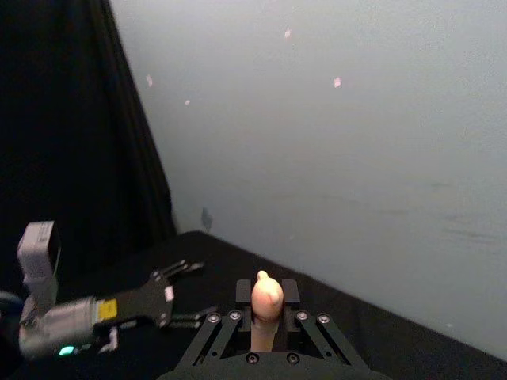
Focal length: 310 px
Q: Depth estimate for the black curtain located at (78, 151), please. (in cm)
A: 89.8 centimeters
